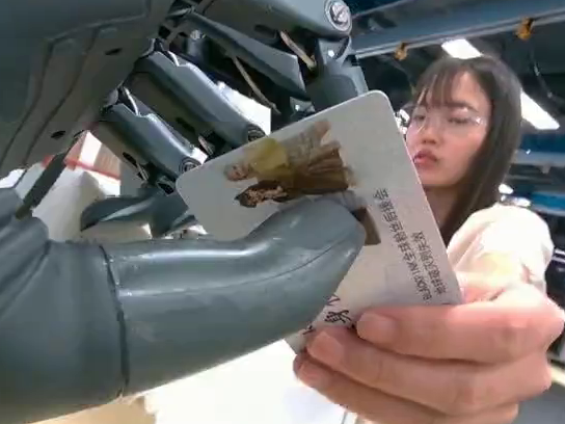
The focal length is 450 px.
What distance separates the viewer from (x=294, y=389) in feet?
1.206

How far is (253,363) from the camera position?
34.6 centimetres

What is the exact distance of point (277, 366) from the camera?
357 millimetres

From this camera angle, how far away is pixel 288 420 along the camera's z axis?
0.369m

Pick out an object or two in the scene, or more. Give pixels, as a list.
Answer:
- card (372, 194)
